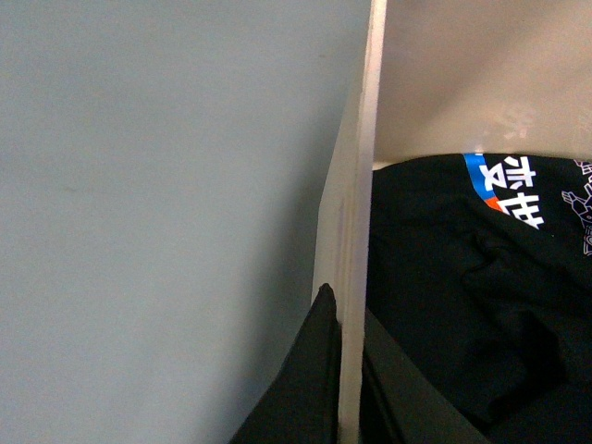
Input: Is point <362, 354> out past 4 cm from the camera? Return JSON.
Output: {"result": true}
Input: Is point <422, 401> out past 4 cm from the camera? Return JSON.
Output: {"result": true}
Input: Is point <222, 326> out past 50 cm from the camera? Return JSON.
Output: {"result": false}
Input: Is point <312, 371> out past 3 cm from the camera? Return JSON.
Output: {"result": true}
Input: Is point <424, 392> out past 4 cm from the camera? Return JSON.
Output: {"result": true}
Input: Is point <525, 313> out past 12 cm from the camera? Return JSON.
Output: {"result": true}
